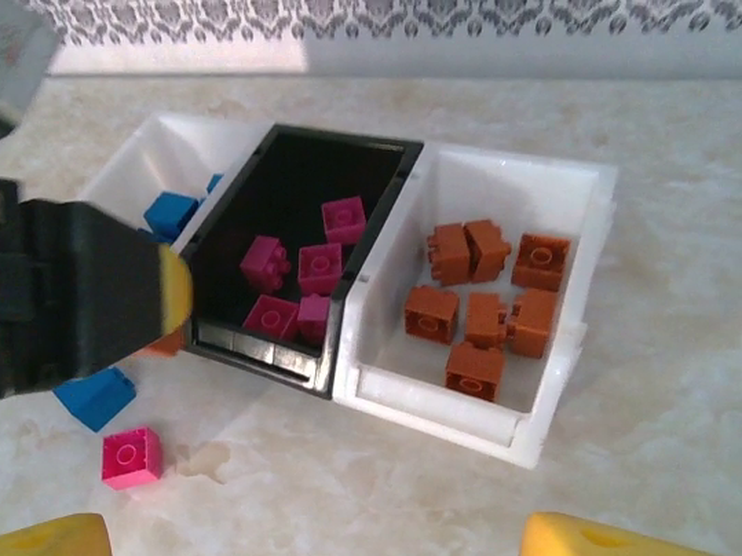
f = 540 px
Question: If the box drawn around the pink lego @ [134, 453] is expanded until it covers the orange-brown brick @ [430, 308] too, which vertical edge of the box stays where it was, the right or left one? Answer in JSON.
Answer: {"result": "left"}

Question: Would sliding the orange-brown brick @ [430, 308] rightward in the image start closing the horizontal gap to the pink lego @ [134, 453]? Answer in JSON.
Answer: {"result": "no"}

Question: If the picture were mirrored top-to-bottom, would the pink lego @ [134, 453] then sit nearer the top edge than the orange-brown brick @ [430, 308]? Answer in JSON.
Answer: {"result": "yes"}

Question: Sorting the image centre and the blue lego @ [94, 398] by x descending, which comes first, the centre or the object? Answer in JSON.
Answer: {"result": "the centre"}

